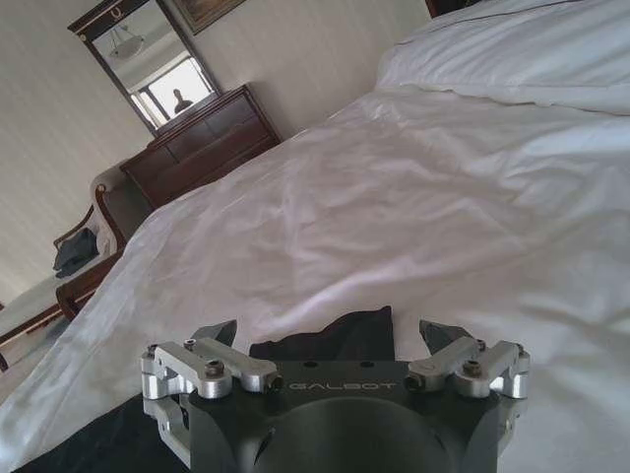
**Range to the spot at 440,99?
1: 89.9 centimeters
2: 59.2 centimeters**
1

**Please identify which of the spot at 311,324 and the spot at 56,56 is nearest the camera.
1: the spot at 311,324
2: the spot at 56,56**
1

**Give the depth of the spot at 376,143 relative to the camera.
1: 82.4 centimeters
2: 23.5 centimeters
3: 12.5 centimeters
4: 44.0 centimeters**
1

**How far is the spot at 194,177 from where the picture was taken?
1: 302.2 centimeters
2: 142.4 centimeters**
1

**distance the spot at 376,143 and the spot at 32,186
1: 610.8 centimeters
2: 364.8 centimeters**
2

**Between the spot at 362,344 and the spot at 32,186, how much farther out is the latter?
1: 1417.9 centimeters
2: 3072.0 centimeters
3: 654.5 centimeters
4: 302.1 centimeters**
4

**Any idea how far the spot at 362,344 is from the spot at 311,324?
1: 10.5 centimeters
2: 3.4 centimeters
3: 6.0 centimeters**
1

